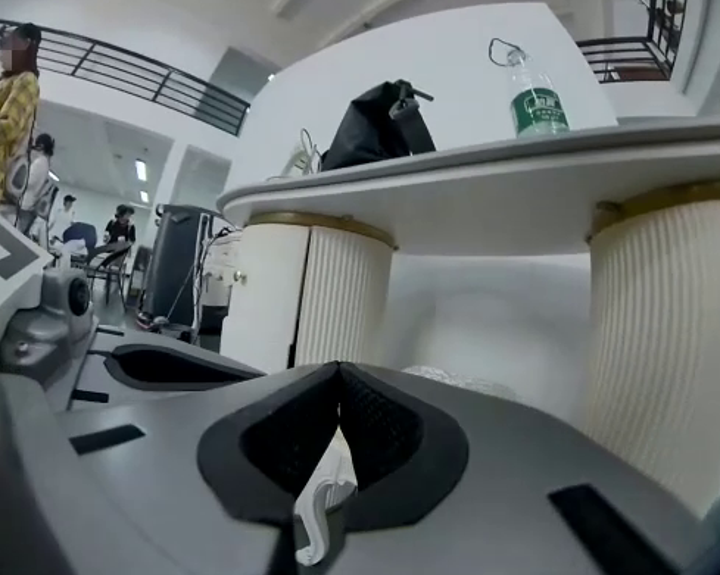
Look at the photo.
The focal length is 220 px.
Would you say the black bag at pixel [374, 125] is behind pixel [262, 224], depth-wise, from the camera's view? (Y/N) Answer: N
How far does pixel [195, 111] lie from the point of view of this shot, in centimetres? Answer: Maybe 239.2 centimetres.
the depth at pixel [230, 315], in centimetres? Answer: Depth: 44.6 centimetres.
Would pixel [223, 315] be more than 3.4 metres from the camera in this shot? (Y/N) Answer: N
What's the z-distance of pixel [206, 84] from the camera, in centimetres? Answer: The depth is 236.3 centimetres.
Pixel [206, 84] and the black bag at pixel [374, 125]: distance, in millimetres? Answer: ~4566 millimetres
